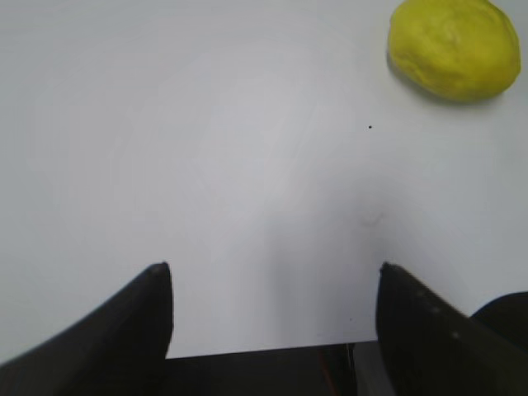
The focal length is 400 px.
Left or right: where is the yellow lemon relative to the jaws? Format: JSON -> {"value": "right"}
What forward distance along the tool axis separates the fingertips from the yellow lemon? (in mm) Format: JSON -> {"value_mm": 152}
